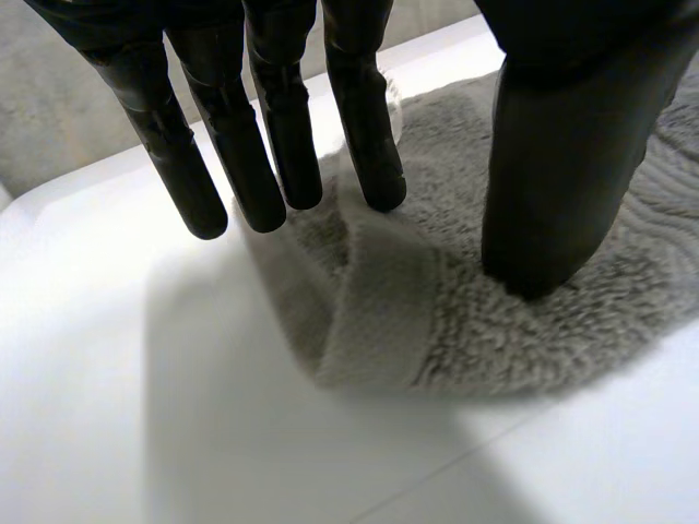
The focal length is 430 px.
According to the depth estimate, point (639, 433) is 0.085m from the camera.
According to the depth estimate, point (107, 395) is 0.143m from the camera.
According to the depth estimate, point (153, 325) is 0.168m from the camera.
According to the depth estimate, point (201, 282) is 0.181m from the camera.
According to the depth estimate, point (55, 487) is 0.119m from the camera.
